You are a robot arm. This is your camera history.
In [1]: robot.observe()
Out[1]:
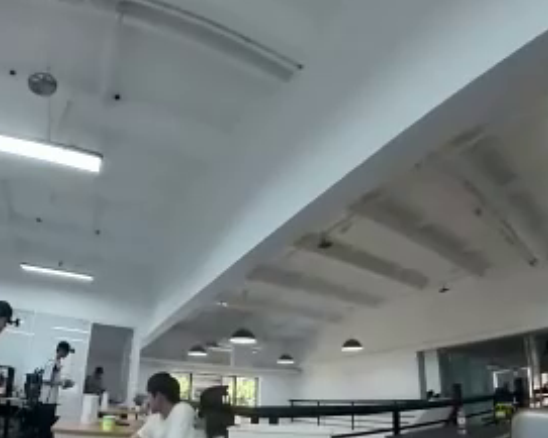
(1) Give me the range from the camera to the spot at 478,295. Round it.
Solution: about 6.1 m
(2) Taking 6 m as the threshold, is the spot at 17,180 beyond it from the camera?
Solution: no
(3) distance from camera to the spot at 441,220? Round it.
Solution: about 4.7 m
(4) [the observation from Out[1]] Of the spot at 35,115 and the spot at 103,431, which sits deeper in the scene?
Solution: the spot at 35,115
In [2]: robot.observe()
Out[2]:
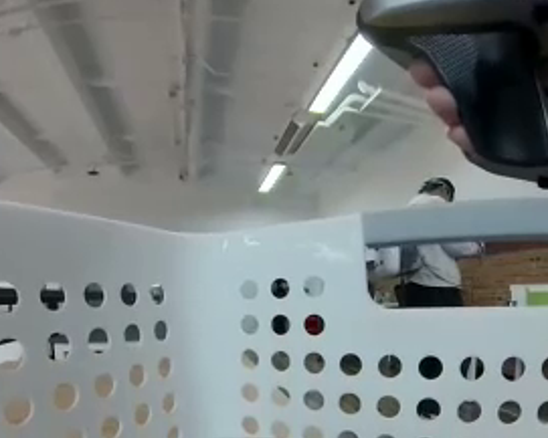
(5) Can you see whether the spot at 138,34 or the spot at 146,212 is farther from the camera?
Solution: the spot at 146,212
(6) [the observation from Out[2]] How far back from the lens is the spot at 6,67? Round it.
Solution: about 3.0 m
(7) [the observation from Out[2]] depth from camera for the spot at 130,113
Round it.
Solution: about 4.4 m
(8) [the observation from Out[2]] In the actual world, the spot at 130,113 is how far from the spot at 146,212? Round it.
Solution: about 2.4 m
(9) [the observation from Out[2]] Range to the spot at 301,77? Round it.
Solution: about 3.8 m
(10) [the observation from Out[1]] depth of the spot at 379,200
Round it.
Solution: about 4.4 m
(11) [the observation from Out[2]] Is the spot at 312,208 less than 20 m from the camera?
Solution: yes
